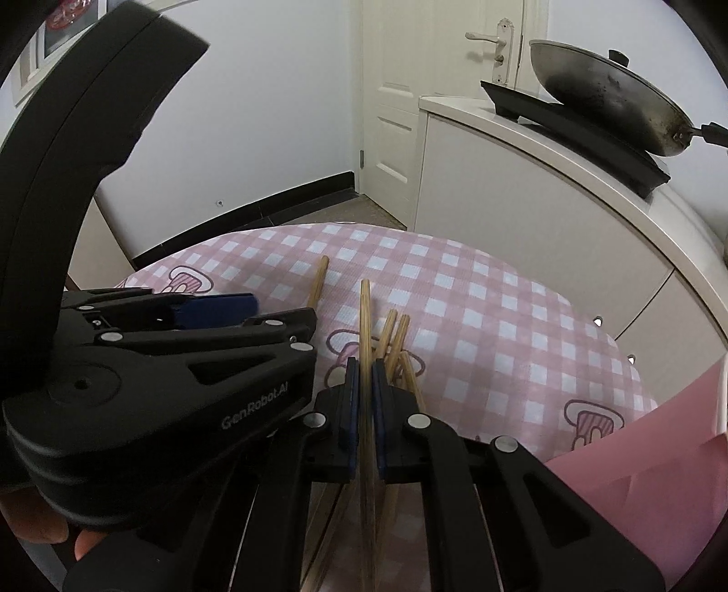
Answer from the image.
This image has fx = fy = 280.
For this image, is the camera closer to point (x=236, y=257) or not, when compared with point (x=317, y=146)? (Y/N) Y
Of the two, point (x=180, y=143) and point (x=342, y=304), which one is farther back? point (x=180, y=143)
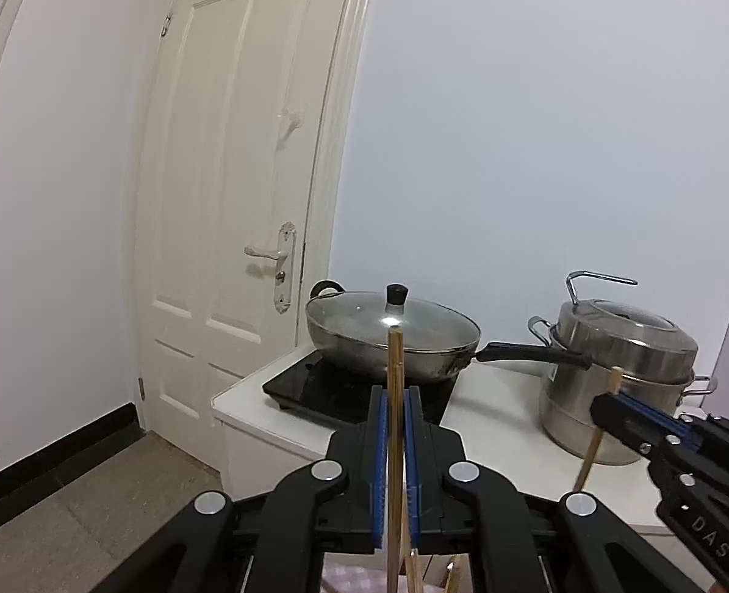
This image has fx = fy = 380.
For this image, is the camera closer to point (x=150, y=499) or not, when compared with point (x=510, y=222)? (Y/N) N
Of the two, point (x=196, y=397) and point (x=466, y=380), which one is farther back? point (x=196, y=397)
